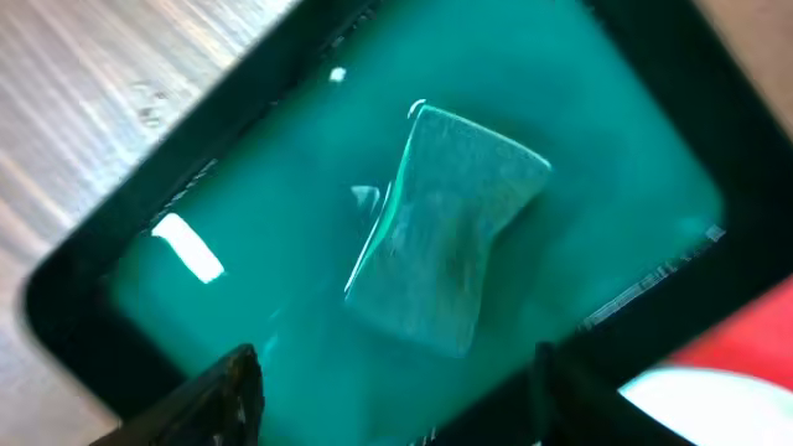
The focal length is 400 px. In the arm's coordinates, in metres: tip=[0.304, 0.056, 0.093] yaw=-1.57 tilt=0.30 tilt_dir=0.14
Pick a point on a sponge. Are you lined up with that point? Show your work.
Sponge: pixel (447, 236)
Going straight down, the gripper lands at: (402, 278)
Gap right in the image ≈ 0.018 m
Gap up in the image ≈ 0.018 m
Image right, in the arm's axes = (cos(yaw), sin(yaw)) = (cos(-1.57), sin(-1.57)) = (0.001, -1.000)
Image up, in the arm's axes = (-sin(yaw), cos(yaw)) = (1.000, 0.001)
Move = gap right * image right + gap up * image up = 0.018 * (0.001, -1.000) + 0.018 * (1.000, 0.001) = (0.018, -0.018) m
Target = tip + move = (0.304, 0.056) + (0.018, -0.018) = (0.322, 0.038) m
Distance to move = sqrt(0.018^2 + (-0.018)^2) = 0.025 m
Lined up (within 0.02 m)? 0.025 >= 0.02, so no
